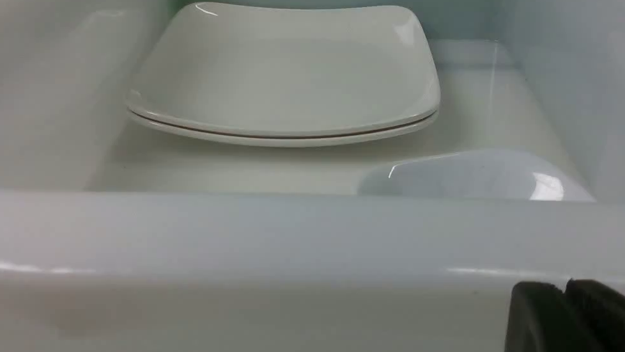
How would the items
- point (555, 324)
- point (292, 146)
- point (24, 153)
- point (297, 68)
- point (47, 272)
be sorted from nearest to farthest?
point (555, 324)
point (47, 272)
point (24, 153)
point (292, 146)
point (297, 68)

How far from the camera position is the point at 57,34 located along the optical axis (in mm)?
358

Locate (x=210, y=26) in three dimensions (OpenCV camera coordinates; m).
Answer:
(-0.095, -0.140, 0.545)

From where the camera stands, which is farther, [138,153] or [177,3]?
[177,3]

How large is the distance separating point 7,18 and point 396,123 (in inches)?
9.25

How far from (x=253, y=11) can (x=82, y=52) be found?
219 millimetres

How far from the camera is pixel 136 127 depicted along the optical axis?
17.75 inches

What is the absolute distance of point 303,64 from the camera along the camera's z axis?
19.65 inches

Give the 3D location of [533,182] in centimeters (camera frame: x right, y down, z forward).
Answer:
(12.2, 0.4, 31.5)

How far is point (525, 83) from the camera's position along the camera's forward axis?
501 mm

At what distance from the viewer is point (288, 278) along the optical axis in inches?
5.67

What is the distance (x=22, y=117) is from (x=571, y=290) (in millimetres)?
300

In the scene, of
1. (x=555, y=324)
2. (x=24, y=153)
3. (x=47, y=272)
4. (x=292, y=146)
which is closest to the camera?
(x=555, y=324)

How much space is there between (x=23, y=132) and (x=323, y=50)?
27.3 centimetres

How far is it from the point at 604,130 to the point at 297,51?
266mm

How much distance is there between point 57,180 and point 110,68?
4.35 inches

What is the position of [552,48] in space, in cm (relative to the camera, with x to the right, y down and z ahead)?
(18.9, -10.0, 44.9)

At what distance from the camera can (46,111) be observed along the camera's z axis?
344 millimetres

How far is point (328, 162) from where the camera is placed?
0.413m

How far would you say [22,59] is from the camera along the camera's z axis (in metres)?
0.321

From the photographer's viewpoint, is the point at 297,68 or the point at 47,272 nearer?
the point at 47,272

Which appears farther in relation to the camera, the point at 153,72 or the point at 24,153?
the point at 153,72

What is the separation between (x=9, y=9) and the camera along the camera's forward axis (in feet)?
1.017
